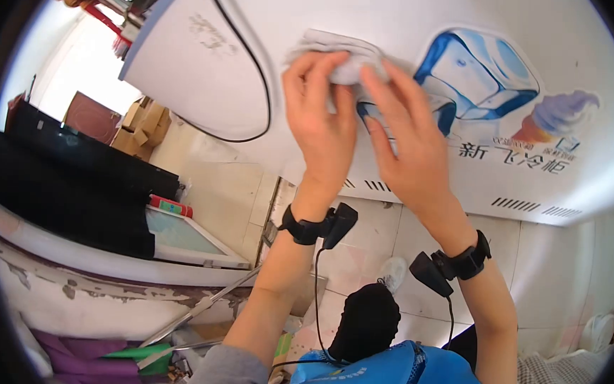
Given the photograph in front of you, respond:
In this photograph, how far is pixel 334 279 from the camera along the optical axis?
31.61 inches

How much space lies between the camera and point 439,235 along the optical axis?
0.655 feet

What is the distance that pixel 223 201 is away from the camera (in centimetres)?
133.7

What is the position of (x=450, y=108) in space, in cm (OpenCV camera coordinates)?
(17.9, -10.6, 21.4)

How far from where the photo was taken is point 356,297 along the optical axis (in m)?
0.37

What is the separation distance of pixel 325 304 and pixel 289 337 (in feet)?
0.74

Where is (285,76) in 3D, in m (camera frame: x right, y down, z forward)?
(-0.022, -0.109, 0.184)

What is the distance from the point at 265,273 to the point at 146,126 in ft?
8.76

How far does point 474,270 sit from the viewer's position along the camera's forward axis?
0.579 ft

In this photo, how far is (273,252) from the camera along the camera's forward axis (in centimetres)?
30.4

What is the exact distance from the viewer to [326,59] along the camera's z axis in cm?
17.7

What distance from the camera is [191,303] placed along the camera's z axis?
0.61 meters

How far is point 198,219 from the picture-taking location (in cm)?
144.1

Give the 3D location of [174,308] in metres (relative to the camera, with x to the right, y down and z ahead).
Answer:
(-0.432, 0.366, 0.527)

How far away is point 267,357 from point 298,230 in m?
0.17
